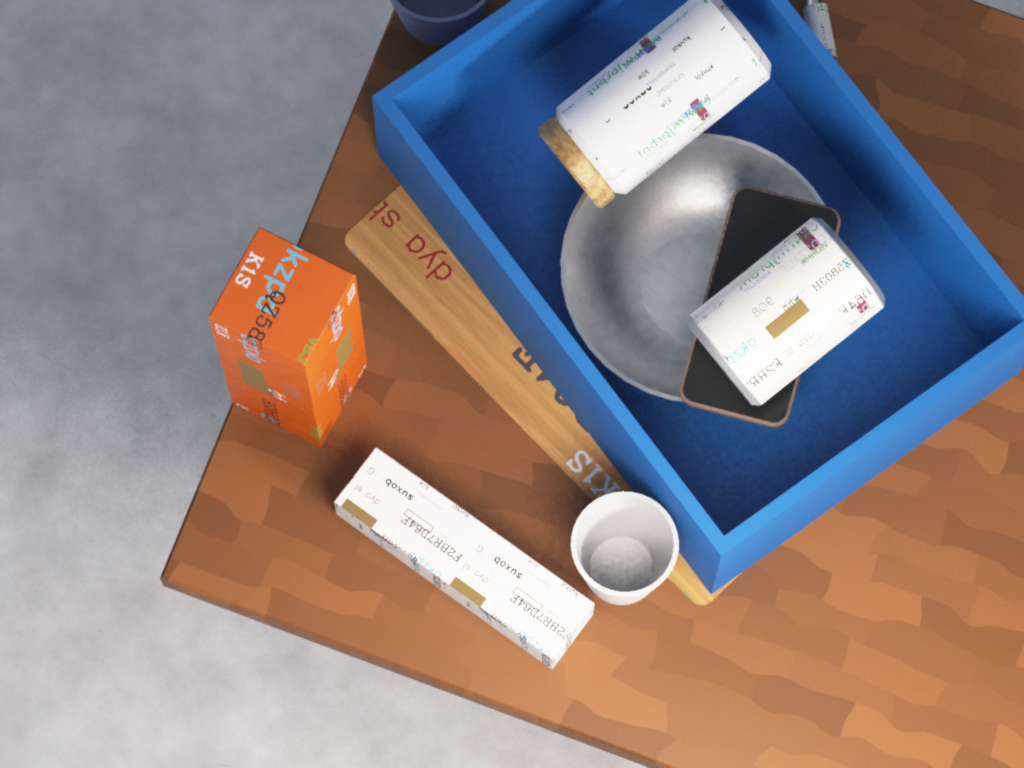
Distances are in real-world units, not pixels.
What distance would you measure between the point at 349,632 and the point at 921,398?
1.341 ft

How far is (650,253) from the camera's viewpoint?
252.7cm

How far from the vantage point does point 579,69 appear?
101.02 inches

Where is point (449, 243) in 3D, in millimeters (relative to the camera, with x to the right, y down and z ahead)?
(-42, -95, 2522)

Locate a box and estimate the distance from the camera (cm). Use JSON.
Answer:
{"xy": [464, 558], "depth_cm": 244.1}

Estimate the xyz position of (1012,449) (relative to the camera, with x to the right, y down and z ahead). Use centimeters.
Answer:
(33.6, 4.4, 250.0)

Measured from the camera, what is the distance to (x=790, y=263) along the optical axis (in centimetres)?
237.9

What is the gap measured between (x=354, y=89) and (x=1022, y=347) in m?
0.955

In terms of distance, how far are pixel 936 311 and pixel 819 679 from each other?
265 mm

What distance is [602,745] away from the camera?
245.7 centimetres

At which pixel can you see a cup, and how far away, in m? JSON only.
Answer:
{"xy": [624, 546], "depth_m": 2.478}

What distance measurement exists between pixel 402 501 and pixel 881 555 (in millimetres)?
321

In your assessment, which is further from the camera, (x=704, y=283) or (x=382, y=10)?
(x=382, y=10)

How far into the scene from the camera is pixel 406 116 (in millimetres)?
2488

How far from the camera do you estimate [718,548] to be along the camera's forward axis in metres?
2.359

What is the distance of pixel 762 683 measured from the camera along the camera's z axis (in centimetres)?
245.9

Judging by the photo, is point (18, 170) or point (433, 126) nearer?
point (433, 126)

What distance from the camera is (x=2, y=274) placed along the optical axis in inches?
125.24

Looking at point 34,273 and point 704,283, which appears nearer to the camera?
point 704,283
